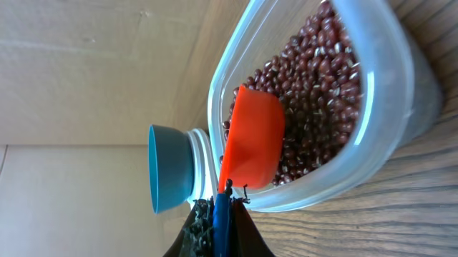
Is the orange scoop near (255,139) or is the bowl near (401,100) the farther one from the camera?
the orange scoop

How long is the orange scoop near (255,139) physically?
2.1 inches

